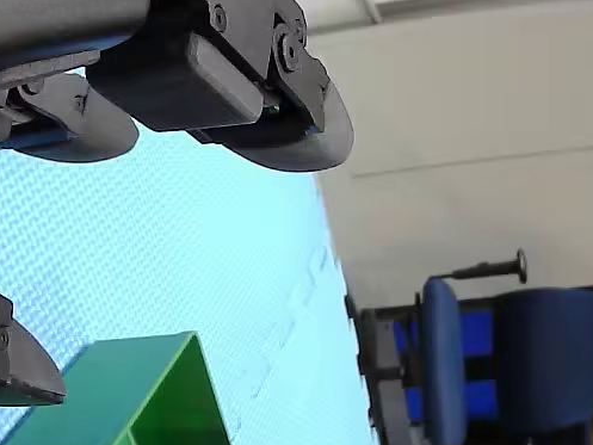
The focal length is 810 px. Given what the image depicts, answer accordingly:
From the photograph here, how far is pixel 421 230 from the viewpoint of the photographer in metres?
2.77

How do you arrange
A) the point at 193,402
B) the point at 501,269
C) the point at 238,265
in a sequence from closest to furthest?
the point at 193,402
the point at 238,265
the point at 501,269

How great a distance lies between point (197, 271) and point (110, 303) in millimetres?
89

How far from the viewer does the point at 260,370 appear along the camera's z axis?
18.71 inches

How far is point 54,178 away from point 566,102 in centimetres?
244.9

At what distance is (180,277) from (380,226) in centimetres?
243.2

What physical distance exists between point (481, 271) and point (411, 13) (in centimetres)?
93.9

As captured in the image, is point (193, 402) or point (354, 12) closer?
point (193, 402)

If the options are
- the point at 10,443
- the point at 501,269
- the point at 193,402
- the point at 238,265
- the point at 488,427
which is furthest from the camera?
the point at 488,427

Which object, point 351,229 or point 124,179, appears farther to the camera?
point 351,229

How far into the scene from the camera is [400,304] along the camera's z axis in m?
2.89

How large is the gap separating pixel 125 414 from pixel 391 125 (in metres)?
2.49

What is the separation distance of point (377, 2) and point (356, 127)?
495 mm

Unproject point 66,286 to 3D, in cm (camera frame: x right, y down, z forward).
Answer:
(-8.8, 2.4, 30.1)

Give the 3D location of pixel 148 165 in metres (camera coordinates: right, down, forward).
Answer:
(-0.070, -0.028, 0.380)

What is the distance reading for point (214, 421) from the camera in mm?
305

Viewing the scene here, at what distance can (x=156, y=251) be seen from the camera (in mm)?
376

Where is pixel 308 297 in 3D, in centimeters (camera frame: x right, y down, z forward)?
(0.9, 5.4, 58.0)

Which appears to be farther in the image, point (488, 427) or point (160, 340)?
point (488, 427)

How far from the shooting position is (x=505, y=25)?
2486mm

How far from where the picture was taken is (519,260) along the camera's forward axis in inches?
90.90

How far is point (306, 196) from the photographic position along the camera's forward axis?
0.61m

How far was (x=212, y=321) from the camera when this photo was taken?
422 millimetres
